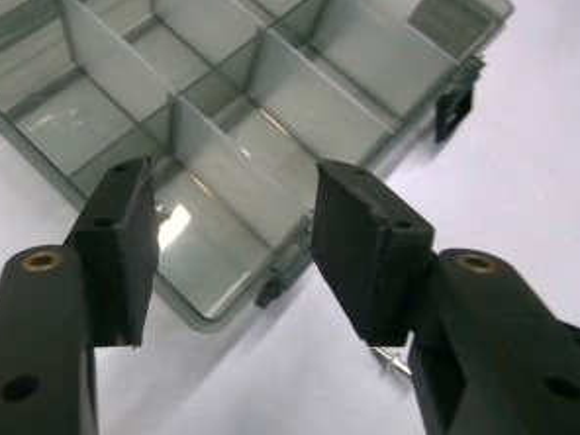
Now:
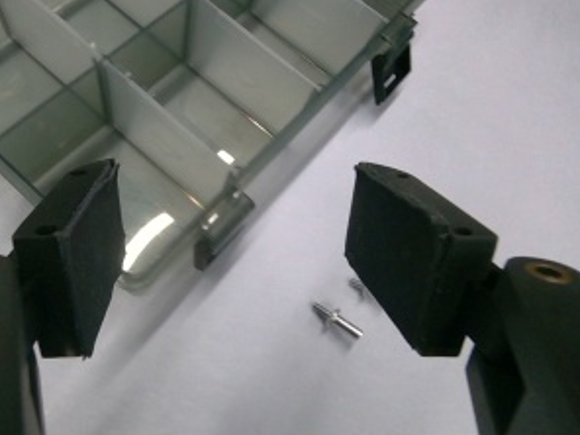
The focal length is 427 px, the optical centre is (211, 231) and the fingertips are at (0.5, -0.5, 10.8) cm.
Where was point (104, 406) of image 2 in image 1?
out of view
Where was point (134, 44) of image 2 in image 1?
[206, 79]
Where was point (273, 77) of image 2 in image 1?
[342, 116]
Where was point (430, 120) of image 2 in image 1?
[488, 159]
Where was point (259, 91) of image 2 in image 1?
[324, 127]
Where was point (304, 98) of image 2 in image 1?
[372, 139]
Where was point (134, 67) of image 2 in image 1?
[200, 98]
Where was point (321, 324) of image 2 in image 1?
[379, 367]
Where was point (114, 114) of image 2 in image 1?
[179, 145]
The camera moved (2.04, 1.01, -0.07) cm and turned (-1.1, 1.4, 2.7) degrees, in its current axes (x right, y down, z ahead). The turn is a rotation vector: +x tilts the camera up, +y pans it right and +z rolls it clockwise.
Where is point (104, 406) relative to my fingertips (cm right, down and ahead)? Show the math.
Match in image 1: out of view, so can't triangulate
Depth ≈ 15.0 cm
Right of the camera = (x - centre x) · depth / focal length = (104 - 211) · 15.0 / 427 = -3.8 cm
Down from the camera = (y - centre y) · depth / focal length = (406 - 231) · 15.0 / 427 = 6.1 cm
From the fingertips = (right, down, depth) - fingertips = (-3.8, 6.1, 15.0) - (0.5, -0.5, 10.8) = (-4.3, 6.6, 4.2) cm
Is that point where the fingertips would close? no
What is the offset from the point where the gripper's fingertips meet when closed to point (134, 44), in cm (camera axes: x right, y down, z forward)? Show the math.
Match in image 1: (206, 79)
Lens distortion: small
Corrected for the turn = (206, 79) rotated by (1.1, -1.4, -2.7) degrees = (188, 70)
Disparity in x = 188 - 134 = 54 px
Pixels from centre = 188 - 211 = -23 px
Depth = (focal length · move right - pixels from centre · move ahead) / disparity = (427 · 2.04 - (-23) · (-0.07)) / 54 = (871.08 - 1.61) / 54 = 869.47 / 54 = 16.1 cm
Right of the camera = (x - centre x) · depth / focal length = (134 - 211) · 16.1 / 427 = -2.9 cm
Down from the camera = (y - centre y) · depth / focal length = (44 - 231) · 16.1 / 427 = -7.1 cm
From the fingertips = (right, down, depth) - fingertips = (-2.9, -7.1, 16.1) - (0.5, -0.5, 10.8) = (-3.4, -6.6, 5.3) cm
Is that point where the fingertips would close? no
